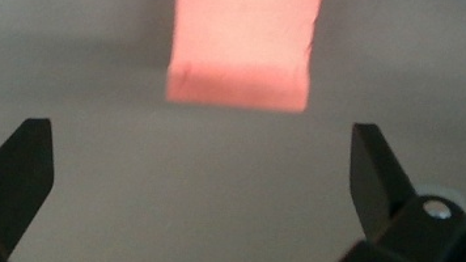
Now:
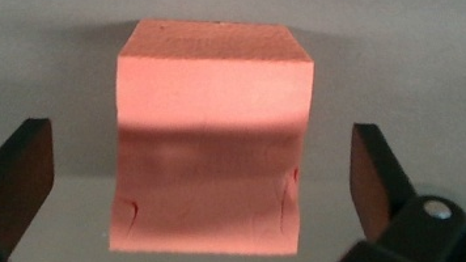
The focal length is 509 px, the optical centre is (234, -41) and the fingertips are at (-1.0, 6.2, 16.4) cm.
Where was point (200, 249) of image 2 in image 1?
[234, 102]
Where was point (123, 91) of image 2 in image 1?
out of view
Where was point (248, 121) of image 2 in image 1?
[273, 8]
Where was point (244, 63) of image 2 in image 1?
out of view
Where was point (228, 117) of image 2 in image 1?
[258, 5]
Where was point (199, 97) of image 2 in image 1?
out of view
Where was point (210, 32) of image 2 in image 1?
out of view
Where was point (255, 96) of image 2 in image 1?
out of view
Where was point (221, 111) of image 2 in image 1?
[253, 1]
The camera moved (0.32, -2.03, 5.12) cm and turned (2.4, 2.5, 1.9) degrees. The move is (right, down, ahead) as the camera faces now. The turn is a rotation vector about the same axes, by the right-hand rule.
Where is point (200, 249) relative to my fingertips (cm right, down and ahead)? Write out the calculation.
Same point in image 1: (234, 102)
Lens distortion: small
With the camera's turn undone = (234, 102) rotated by (-2.4, -2.5, -1.9) degrees = (217, 126)
Parallax in y = 126 - 249 = -123 px
Pixels from centre = 126 - (-41) = 167 px
Depth = (focal length · move down - pixels from centre · move ahead) / parallax = (509 · (-2.03) - 167 · 5.12) / (-123) = (-1033.27 - 855.04) / (-123) = -1888.31 / (-123) = 15.4 cm
Right of the camera = (x - centre x) · depth / focal length = (200 - 234) · 15.4 / 509 = -1.0 cm
Down from the camera = (y - centre y) · depth / focal length = (249 - (-41)) · 15.4 / 509 = 8.8 cm
Offset = (right, down, depth) - fingertips = (-1.0, 8.8, 15.4) - (-1.0, 6.2, 16.4) = (0.0, 2.6, -1.0) cm
If I closed now, would that point be between the fingertips? no
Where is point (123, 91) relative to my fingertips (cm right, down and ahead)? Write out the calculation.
Same point in image 1: out of view, so can't triangulate
Estimated depth ≈ 14.7 cm
Right of the camera = (x - centre x) · depth / focal length = (123 - 234) · 14.7 / 509 = -3.2 cm
Down from the camera = (y - centre y) · depth / focal length = (91 - (-41)) · 14.7 / 509 = 3.8 cm
Offset = (right, down, depth) - fingertips = (-3.2, 3.8, 14.7) - (-1.0, 6.2, 16.4) = (-2.2, -2.4, -1.7) cm
If I closed now, would that point be between the fingertips? no
